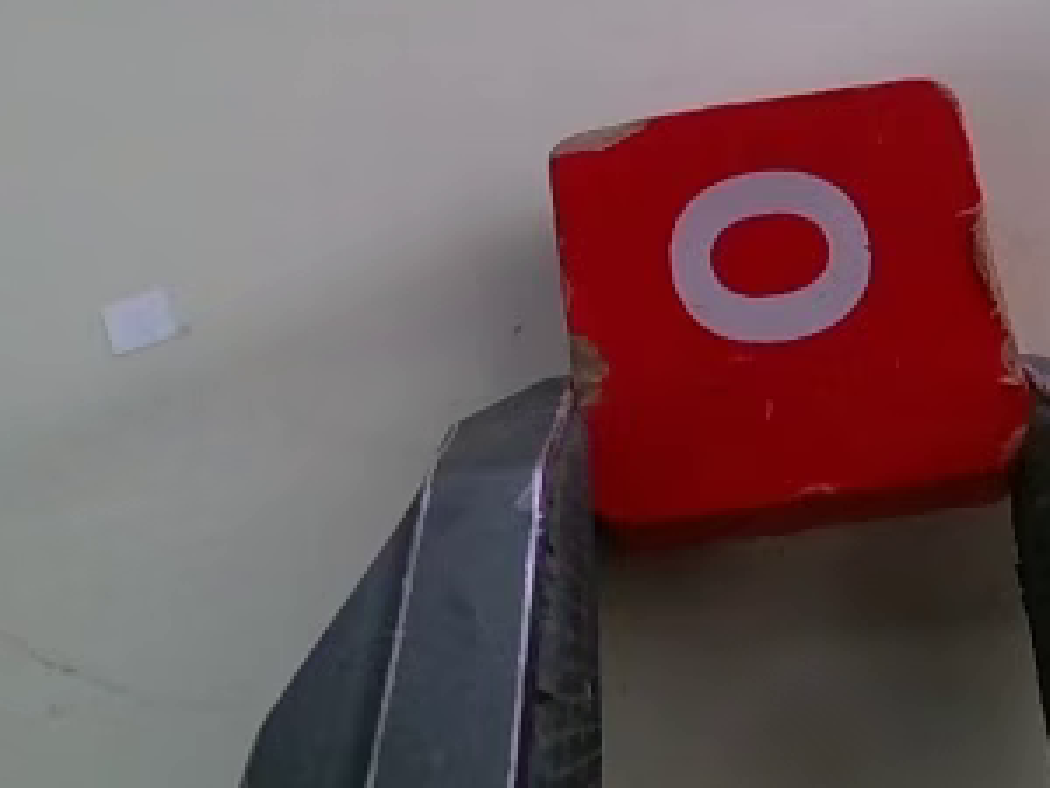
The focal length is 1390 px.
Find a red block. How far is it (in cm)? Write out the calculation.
Location: (796, 358)
Endpoints: (575, 345), (993, 280)
Span in pixels = sqrt((993 - 575)**2 + (345 - 280)**2) = 423 px
Physical span ~ 3.0 cm
Depth = focal length * physical span / span in pixels = 1390 * 3.0 / 423 = 9.9 cm
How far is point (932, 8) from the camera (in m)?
0.126
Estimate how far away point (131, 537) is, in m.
0.109
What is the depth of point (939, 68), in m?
0.124
